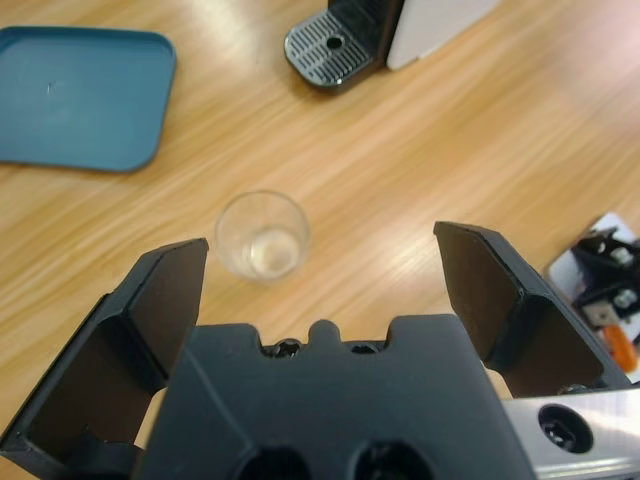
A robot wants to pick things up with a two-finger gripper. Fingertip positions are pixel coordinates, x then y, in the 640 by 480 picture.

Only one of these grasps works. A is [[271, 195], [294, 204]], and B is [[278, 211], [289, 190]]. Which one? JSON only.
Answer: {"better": "B", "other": "too_narrow"}

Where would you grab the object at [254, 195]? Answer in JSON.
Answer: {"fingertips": [[275, 212], [288, 187]]}

